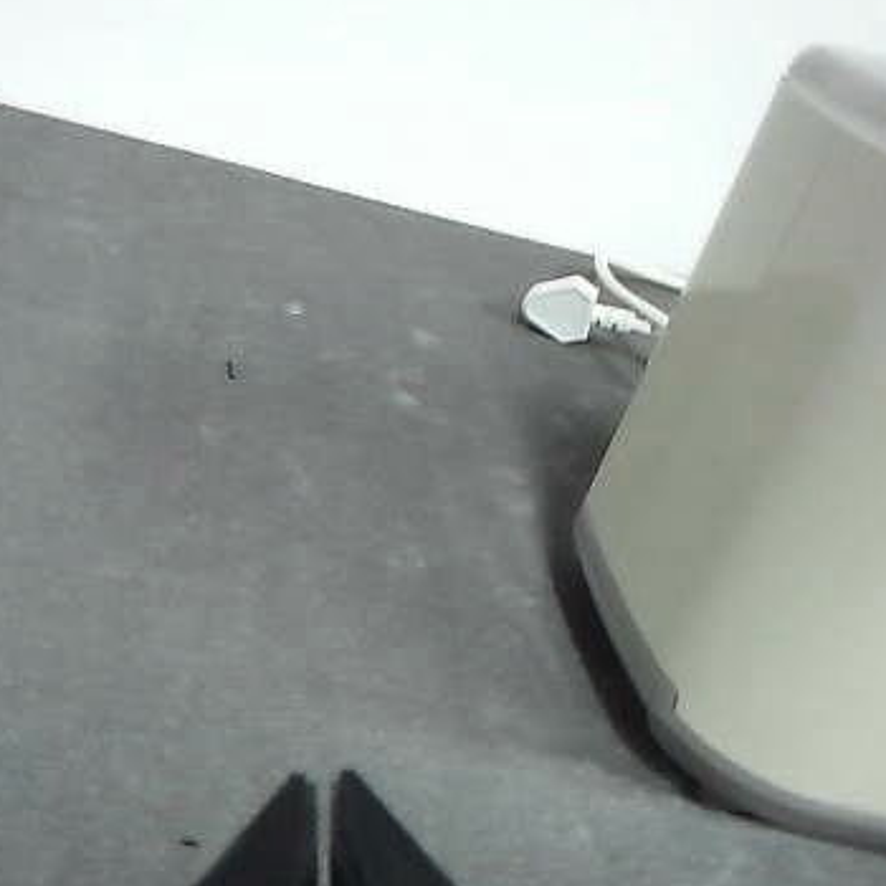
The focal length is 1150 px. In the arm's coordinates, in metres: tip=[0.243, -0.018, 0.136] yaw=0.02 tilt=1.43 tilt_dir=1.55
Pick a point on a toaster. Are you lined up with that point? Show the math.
Toaster: at (877, 479)
Where the gripper would land if lowered straight down: below the image
Offset right in the image ≈ 0.131 m
Offset up in the image ≈ 0.144 m
Image right, in the arm's axes = (cos(yaw), sin(yaw)) = (cos(0.02), sin(0.02)) = (1.000, 0.020)
Image up, in the arm's axes = (-sin(yaw), cos(yaw)) = (-0.020, 1.000)
Move = offset right × image right + offset up × image up = 0.131 × (1.000, 0.020) + 0.144 × (-0.020, 1.000) = (0.128, 0.147) m
Target = tip + move = (0.243, -0.018) + (0.128, 0.147) = (0.371, 0.129) m
Distance to move = √(0.128² + 0.147²) = 0.195 m
Lined up (within 0.02 m)? 0.195 ≥ 0.02, so no
